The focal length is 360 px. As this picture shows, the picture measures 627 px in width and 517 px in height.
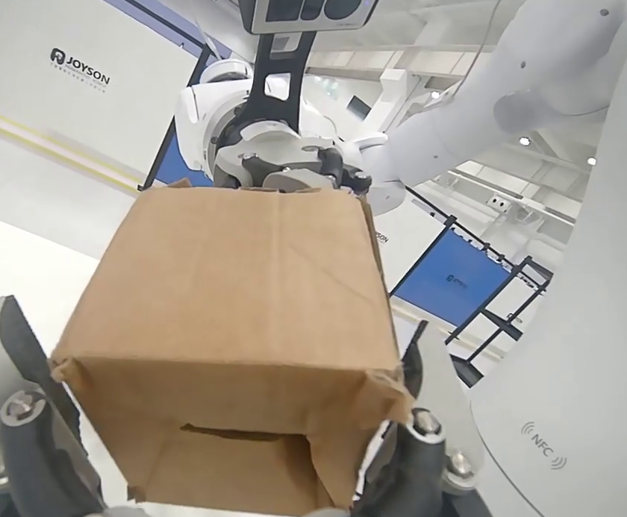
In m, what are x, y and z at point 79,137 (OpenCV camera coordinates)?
(-1.739, -0.944, 2.484)

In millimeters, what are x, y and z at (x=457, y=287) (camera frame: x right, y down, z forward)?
(1680, 359, 4656)

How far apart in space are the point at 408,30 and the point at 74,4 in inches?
195.92

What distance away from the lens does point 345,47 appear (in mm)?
6389

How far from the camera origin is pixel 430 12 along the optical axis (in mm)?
5402

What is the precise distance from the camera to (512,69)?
1.359 feet

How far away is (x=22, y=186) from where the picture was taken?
1.750 m

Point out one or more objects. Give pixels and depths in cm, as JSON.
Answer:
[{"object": "carton", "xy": [228, 292], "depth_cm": 8.1}]

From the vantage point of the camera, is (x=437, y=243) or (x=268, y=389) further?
(x=437, y=243)

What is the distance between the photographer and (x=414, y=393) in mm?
97

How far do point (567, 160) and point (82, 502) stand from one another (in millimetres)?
6334

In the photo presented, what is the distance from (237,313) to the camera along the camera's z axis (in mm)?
76

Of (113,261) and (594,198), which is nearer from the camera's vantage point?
(113,261)

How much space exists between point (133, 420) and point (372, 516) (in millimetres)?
58

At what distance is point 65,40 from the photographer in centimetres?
218.2

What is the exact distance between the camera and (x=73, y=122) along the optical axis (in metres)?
2.418

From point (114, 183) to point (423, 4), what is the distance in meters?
4.974

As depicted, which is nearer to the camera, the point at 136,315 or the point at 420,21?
the point at 136,315
